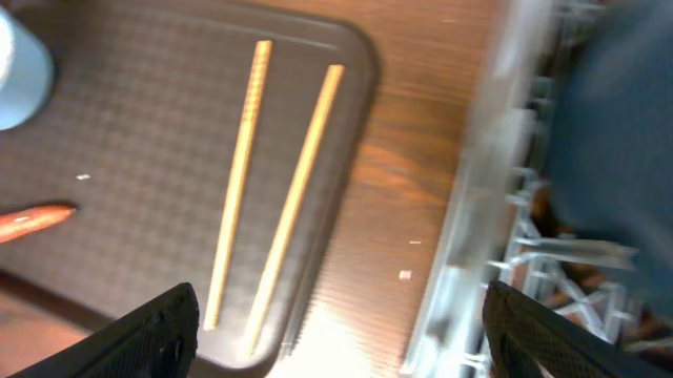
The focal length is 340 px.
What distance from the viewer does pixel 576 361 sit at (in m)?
0.059

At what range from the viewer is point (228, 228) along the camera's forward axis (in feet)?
0.910

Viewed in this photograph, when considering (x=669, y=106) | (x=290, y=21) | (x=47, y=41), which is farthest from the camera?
(x=47, y=41)

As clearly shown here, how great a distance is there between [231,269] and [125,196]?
0.119 m

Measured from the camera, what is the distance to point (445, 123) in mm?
262

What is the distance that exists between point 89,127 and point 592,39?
392mm

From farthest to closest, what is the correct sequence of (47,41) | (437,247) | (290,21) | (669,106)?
1. (47,41)
2. (290,21)
3. (437,247)
4. (669,106)

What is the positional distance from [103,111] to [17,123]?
0.083m

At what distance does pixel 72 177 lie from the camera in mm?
309

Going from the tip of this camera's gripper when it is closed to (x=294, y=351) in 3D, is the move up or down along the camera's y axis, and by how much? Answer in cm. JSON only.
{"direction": "down", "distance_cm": 8.9}

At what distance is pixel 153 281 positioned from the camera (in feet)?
0.926

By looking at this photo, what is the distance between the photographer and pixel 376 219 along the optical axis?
0.261 m

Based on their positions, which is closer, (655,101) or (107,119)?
(655,101)

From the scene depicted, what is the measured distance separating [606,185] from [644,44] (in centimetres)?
6.8

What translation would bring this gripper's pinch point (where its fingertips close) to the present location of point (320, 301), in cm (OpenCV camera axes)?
(-1.0, 5.2, 16.4)

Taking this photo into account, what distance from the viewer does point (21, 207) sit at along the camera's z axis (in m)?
0.314

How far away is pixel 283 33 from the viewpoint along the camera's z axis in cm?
29.2

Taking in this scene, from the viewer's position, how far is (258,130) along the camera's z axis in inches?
11.22

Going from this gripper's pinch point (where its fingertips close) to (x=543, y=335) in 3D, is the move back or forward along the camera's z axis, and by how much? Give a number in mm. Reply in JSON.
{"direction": "back", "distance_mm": 28}

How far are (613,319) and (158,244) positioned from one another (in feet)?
1.093

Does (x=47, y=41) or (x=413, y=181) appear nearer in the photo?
(x=413, y=181)

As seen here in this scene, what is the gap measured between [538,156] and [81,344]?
25.8cm

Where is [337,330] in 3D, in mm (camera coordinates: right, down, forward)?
(3, 107, 254)

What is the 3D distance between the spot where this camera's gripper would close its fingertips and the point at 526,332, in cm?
4.7

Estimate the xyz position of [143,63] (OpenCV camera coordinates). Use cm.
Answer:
(-17.5, -11.5, 31.3)

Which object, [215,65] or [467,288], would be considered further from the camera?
[215,65]

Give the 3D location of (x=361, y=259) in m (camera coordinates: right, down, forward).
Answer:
(0.021, 0.055, 0.259)
